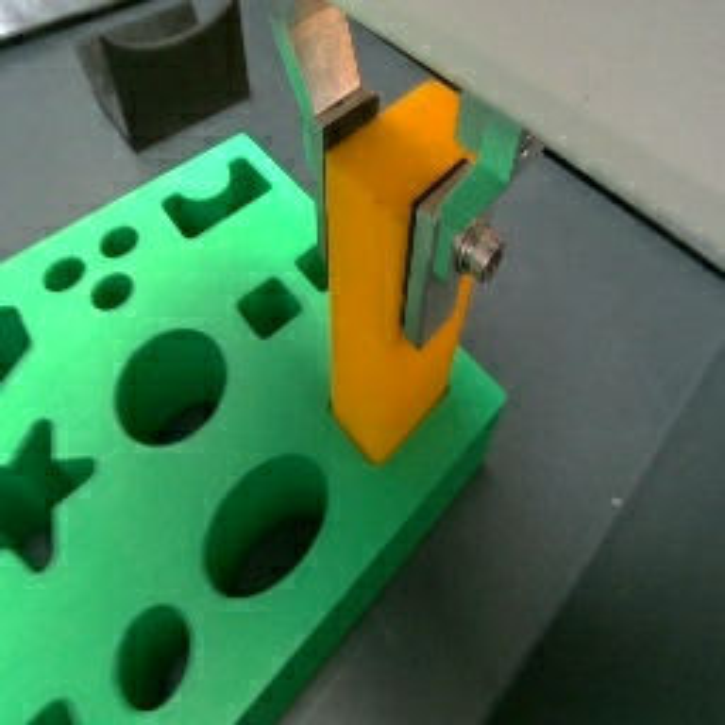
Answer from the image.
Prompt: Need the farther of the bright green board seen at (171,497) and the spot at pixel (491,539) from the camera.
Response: The spot at pixel (491,539)

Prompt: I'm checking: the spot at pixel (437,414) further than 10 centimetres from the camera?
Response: Yes

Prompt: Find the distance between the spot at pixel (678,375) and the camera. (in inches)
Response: Approximately 11.1 inches

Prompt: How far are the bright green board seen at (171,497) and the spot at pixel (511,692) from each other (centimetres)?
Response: Approximately 16.2 centimetres

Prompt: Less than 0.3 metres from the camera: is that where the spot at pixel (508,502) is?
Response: Yes

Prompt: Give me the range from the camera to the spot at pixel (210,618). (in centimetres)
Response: Approximately 16.3 centimetres

